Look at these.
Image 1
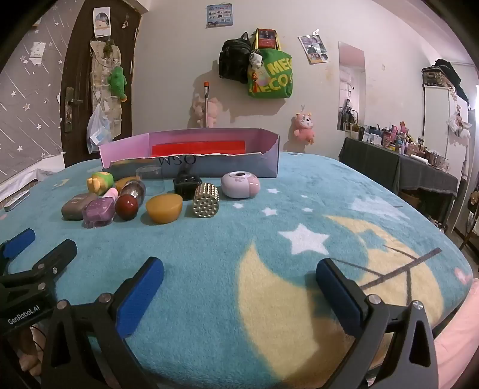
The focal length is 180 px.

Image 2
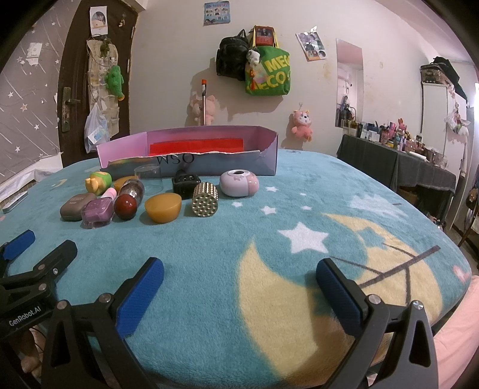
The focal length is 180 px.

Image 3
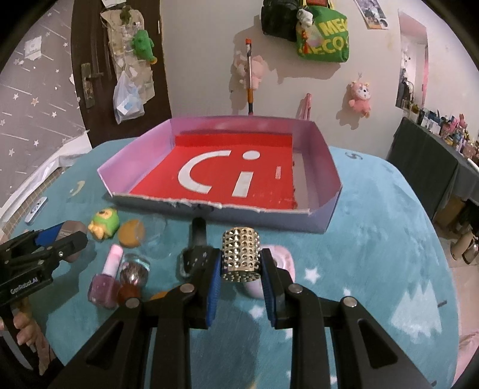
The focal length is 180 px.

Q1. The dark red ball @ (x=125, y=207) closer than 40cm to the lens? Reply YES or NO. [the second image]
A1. YES

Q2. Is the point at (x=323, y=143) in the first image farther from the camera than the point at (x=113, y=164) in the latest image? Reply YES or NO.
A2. YES

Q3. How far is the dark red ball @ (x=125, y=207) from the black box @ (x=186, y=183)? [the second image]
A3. Approx. 7.4cm

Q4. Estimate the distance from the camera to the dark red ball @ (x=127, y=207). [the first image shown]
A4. Approx. 15.8cm

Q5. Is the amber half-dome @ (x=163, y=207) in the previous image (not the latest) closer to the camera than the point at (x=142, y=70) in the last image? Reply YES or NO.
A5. YES

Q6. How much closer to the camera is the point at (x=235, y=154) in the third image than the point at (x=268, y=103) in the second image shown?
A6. 89.0cm

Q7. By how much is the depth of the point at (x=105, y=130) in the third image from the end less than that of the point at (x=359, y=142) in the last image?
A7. 31.2cm

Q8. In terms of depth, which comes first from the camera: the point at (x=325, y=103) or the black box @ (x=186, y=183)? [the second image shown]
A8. The black box @ (x=186, y=183)

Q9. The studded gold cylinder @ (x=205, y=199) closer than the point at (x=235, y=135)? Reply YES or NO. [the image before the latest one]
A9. YES

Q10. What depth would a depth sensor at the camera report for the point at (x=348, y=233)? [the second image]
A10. Approx. 14.7cm

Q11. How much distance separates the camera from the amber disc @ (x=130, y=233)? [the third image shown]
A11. Approx. 19.0cm

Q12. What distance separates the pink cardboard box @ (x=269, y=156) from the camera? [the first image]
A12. Approx. 26.6cm

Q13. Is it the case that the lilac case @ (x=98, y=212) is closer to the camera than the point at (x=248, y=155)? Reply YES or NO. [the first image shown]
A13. YES

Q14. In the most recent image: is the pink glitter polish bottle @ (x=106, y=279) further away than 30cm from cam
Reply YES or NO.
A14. NO

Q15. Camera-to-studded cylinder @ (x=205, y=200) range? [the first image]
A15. Approx. 16.9cm

